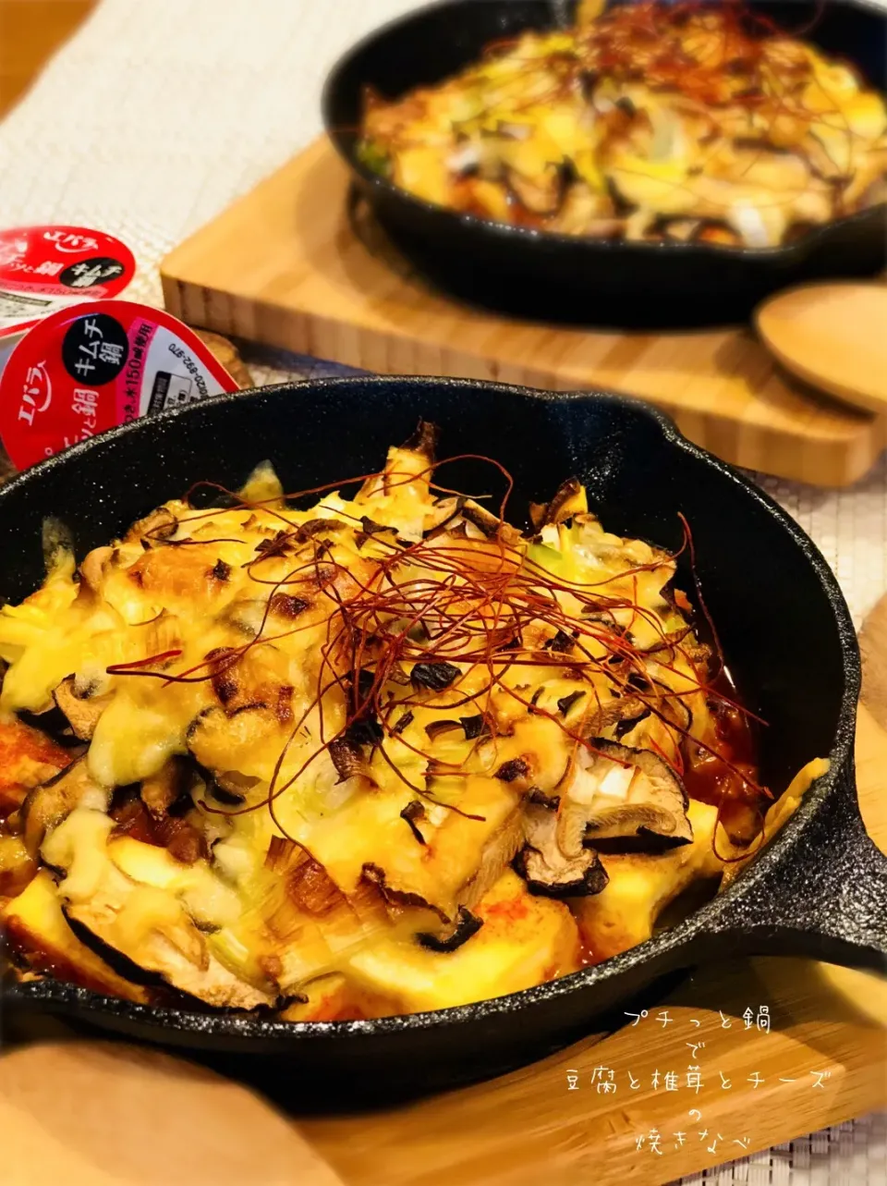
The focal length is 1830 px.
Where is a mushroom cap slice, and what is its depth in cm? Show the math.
Position in the image: (622, 799)
Opposite edges: (561, 800), (686, 796)
Size in pixels = sqrt((686 - 561)**2 + (800 - 796)**2) = 125 px
Physical size ~ 3.0 cm
Depth = focal length * physical size / size in pixels = 1830 * 3.0 / 125 = 43.9 cm
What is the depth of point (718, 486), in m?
0.511
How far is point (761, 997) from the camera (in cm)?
44.7
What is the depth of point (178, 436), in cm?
53.4
